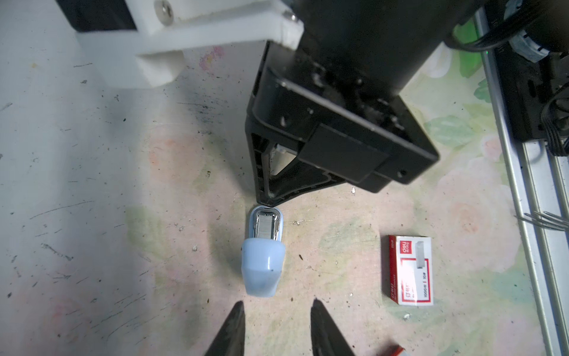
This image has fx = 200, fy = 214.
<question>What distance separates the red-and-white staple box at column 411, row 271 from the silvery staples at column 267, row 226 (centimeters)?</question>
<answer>~12.3 cm</answer>
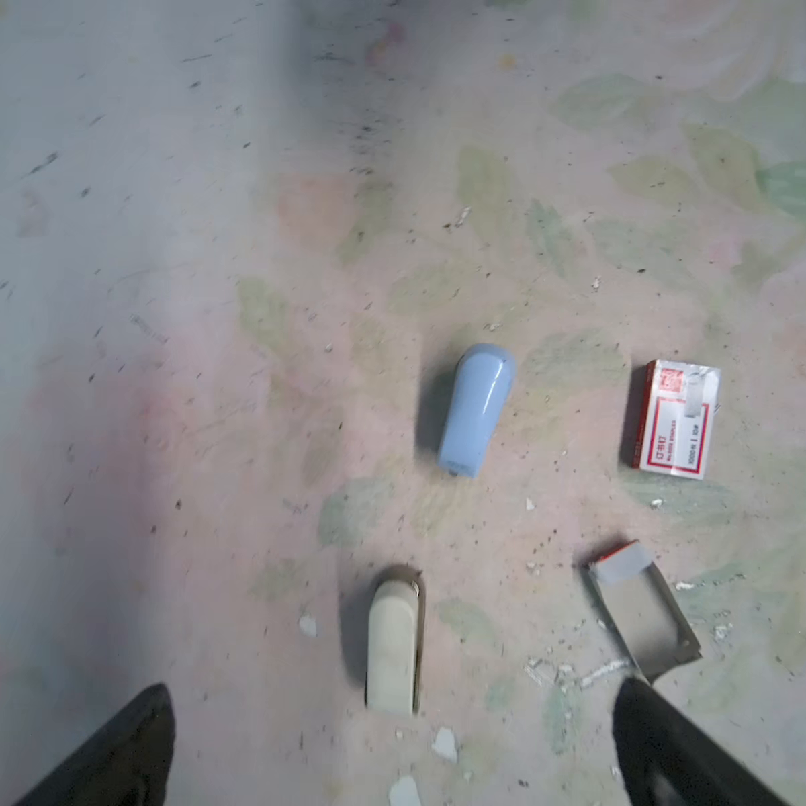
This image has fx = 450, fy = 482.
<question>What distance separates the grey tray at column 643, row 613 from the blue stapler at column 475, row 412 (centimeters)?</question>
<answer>~12.9 cm</answer>
